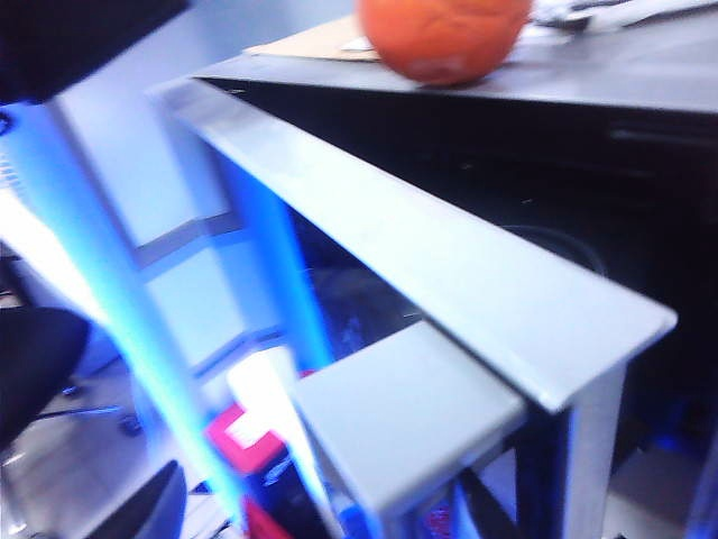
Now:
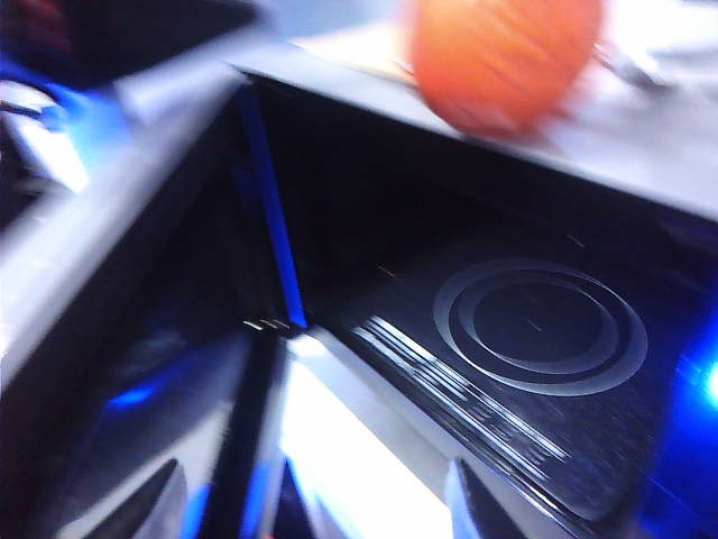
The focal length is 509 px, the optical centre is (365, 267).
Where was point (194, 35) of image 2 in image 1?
moved
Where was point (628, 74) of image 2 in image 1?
[552, 21]
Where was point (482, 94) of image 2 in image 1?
[441, 46]
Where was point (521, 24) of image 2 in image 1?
out of view
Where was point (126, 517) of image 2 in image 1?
on the gripper
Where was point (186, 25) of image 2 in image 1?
moved
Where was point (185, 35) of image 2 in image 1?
moved
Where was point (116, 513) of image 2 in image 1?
on the gripper
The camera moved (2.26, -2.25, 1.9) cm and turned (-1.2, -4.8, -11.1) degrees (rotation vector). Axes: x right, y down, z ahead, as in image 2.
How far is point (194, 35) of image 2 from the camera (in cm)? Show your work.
In image 1: it moved, so can't triangulate
Depth by eye: about 22.8 cm
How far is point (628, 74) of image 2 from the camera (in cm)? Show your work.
In image 1: (552, 21)
Lens distortion: small
Without the rotation = (552, 21) rotated by (1.2, 4.8, 11.1) degrees = (652, 45)
Shift in y = 45 - 74 = -29 px
Pixels from centre = 45 - 267 = -222 px
Depth = (focal length * move down - pixels from centre * move ahead) / shift = (509 * (-2.25) - (-222) * 1.9) / (-29) = (-1145.25 - (-421.8)) / (-29) = -723.45 / (-29) = 24.9 cm
